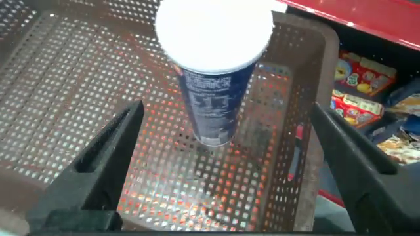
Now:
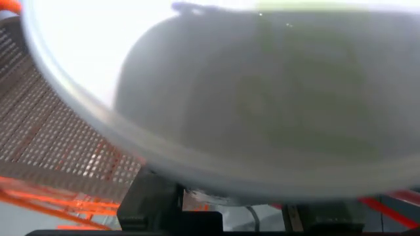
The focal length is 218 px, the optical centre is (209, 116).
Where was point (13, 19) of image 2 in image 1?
out of view
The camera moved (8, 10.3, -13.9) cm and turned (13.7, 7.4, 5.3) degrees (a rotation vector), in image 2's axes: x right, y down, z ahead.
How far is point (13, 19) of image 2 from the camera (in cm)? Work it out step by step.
In image 1: out of view, so can't triangulate
Depth ≈ 49.7 cm
